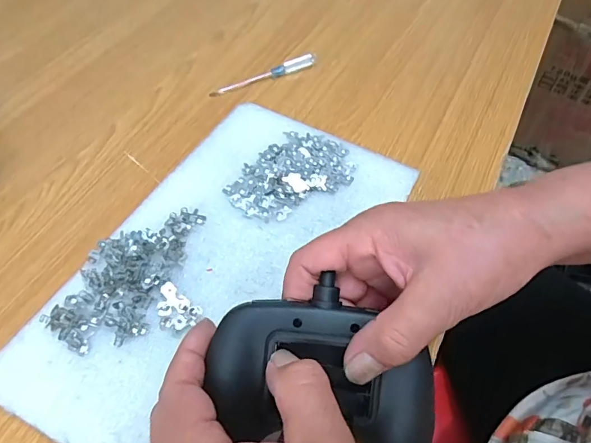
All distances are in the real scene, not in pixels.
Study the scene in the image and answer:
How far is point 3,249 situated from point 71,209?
5.8cm

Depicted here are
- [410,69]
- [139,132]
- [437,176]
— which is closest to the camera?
[437,176]

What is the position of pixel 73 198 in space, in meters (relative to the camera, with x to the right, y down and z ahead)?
(-0.193, -0.020, 0.372)

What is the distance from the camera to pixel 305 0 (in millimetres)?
581

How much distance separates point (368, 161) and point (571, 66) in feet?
3.603

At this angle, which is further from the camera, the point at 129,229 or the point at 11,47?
the point at 11,47

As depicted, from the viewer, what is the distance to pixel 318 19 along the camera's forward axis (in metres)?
0.546

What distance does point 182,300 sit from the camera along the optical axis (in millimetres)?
301

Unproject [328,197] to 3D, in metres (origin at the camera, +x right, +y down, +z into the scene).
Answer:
(0.028, -0.020, 0.357)

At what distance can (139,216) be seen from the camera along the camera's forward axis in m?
0.347

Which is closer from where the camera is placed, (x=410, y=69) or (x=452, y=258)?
(x=452, y=258)

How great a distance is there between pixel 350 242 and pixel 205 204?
0.173 meters

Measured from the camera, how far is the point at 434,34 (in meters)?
0.515

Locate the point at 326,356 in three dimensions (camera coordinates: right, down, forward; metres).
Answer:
(0.016, 0.068, 0.217)

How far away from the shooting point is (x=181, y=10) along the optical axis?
549 mm

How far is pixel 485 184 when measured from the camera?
1.246 feet

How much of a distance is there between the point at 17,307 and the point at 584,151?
60.46 inches

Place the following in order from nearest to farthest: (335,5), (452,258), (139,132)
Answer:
(452,258)
(139,132)
(335,5)

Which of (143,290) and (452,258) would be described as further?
(143,290)

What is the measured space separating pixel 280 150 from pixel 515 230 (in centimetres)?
22.9

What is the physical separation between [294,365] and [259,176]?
210mm

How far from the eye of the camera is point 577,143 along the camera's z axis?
132.4 cm

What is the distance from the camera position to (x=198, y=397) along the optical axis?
0.633 ft
